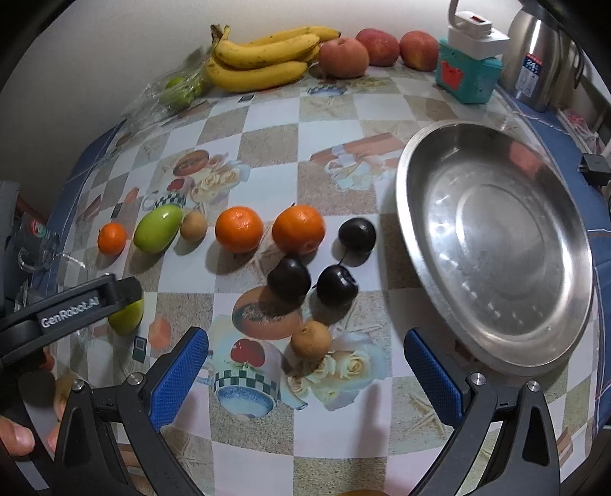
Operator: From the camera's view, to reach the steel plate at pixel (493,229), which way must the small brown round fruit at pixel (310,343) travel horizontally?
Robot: Right.
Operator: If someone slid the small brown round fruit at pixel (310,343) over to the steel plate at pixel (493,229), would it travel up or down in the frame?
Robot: Up.
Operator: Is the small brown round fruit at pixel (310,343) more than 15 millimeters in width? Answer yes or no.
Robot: Yes.
